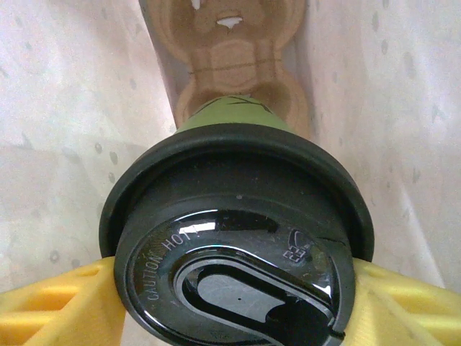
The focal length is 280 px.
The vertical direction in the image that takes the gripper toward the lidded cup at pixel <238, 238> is up.
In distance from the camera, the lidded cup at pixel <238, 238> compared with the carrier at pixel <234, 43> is closer.
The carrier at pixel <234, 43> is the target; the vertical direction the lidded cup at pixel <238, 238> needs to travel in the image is up.
